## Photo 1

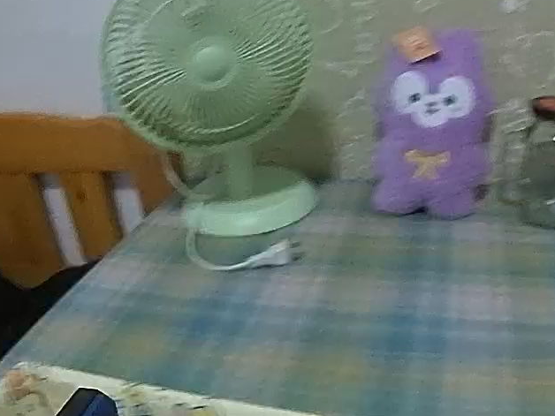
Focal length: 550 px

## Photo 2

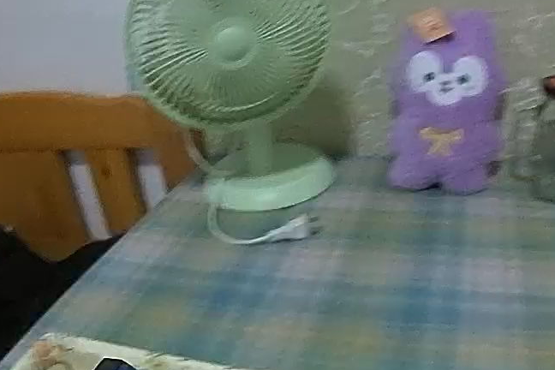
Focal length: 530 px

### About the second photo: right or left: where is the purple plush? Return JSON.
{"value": "right"}

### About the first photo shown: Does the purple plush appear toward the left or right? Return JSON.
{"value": "right"}

